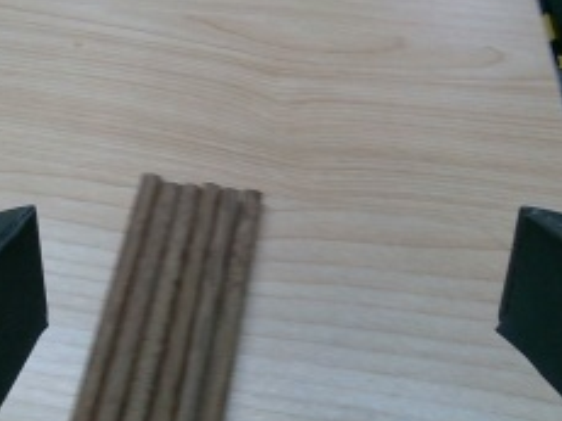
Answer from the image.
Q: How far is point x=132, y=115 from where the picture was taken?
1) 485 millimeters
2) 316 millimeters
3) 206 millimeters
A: 3)
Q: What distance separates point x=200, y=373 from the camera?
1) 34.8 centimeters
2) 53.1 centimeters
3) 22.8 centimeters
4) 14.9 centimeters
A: 4)
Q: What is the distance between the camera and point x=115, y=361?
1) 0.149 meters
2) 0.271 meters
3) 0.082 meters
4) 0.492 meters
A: 1)
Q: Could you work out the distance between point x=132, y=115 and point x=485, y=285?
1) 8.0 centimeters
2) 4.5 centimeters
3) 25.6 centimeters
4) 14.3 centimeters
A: 4)
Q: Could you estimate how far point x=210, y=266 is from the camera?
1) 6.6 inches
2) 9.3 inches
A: 1)
